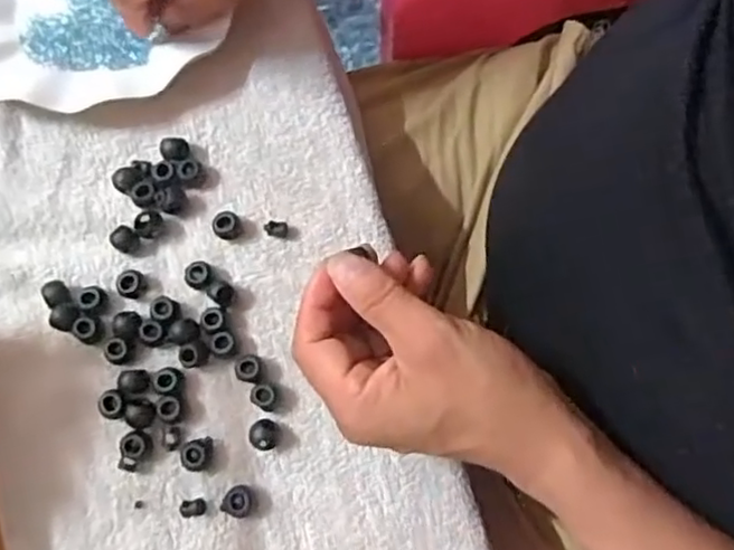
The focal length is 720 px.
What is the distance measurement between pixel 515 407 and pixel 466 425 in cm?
2.2

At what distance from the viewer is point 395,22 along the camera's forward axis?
1.577ft

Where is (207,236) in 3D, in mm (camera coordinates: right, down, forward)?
(-89, -22, 407)

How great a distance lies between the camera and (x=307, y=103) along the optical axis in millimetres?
424

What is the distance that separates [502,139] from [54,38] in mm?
277

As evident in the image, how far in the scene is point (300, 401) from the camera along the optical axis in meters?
0.383

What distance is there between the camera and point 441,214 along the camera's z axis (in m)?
0.475

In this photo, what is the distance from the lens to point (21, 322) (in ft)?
1.321

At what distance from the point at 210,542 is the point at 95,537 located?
0.187 feet

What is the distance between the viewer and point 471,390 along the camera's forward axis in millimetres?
288

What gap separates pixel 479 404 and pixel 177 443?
0.558ft

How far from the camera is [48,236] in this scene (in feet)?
1.339

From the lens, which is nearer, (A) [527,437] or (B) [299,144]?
(A) [527,437]

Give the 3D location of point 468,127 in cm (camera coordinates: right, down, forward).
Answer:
(6.6, -9.6, 46.5)

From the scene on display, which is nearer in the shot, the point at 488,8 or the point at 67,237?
the point at 67,237

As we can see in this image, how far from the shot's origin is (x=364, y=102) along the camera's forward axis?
0.480m

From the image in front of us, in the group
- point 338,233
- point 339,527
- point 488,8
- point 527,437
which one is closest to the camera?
point 527,437

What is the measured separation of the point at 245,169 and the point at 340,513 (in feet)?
0.646

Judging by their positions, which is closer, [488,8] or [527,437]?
[527,437]

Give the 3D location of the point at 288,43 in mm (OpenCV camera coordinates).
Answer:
(-46, -135, 422)

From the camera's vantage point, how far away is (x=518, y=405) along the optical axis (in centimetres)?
28.8

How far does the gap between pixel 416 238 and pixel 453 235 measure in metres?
0.025

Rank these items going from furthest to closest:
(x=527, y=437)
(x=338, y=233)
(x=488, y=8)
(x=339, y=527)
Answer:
(x=488, y=8) → (x=338, y=233) → (x=339, y=527) → (x=527, y=437)
